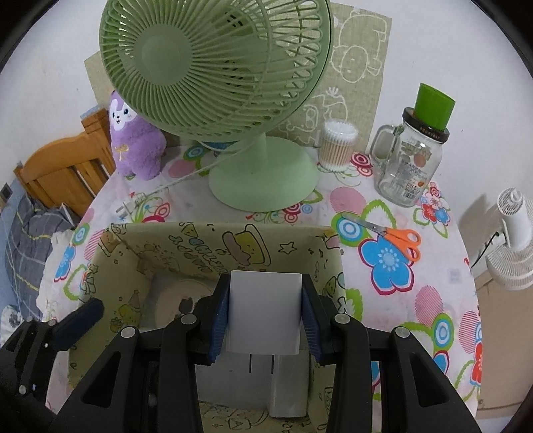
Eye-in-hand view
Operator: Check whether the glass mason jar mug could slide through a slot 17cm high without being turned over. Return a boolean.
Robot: true
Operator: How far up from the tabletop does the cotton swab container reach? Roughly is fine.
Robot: Its top is 7cm up.
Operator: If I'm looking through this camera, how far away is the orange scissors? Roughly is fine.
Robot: 24cm.
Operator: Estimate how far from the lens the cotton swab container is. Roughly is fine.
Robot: 27cm.
